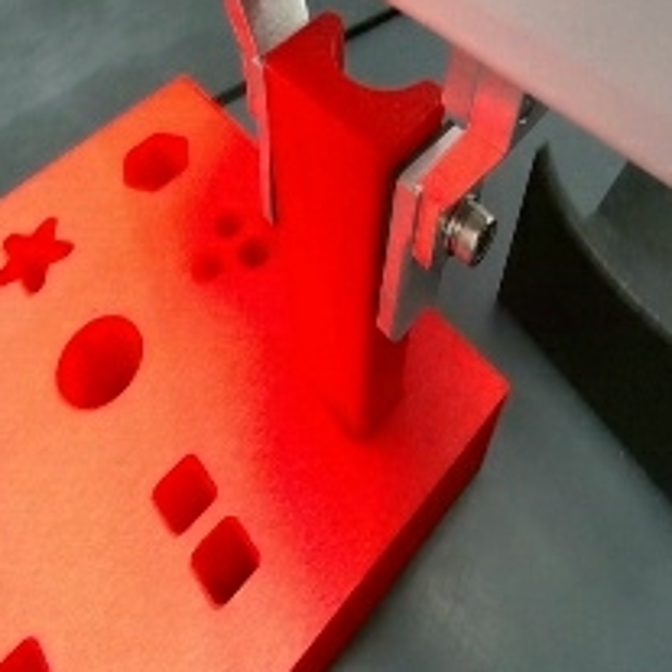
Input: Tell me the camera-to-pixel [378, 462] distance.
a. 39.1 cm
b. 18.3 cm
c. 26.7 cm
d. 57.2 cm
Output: b.
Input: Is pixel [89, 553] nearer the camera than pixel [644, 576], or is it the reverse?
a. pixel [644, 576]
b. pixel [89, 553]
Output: b.
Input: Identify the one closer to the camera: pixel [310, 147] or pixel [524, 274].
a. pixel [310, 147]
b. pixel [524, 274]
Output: a.
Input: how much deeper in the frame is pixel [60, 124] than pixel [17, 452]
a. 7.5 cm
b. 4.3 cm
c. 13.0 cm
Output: c.
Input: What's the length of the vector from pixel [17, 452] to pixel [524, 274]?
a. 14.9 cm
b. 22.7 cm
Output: b.
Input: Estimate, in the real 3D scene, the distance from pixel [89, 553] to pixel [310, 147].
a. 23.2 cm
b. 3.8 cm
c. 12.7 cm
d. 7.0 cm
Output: c.
